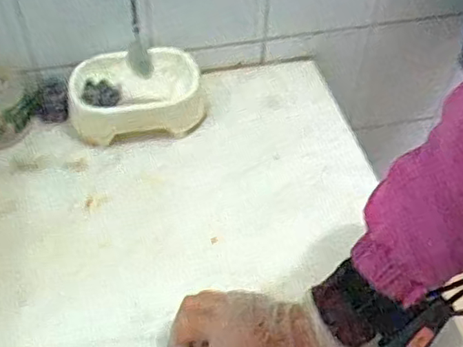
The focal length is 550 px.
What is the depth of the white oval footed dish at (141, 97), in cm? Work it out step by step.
Edges: (68, 96), (205, 96)
Real size ≈ 17.0 cm
Size in the image = 205 - 68 = 137 px
Depth = focal length * real size / size in the image = 550 * 17.0 / 137 = 68.2 cm
